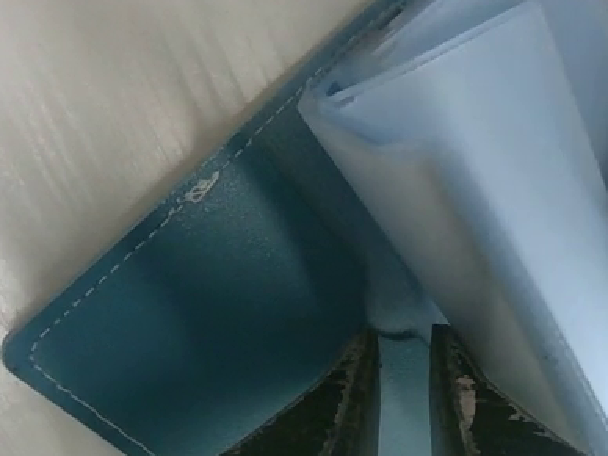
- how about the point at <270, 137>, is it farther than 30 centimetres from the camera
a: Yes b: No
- b
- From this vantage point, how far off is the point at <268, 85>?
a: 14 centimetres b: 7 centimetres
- a
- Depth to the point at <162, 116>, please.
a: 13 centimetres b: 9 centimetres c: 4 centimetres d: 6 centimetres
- a
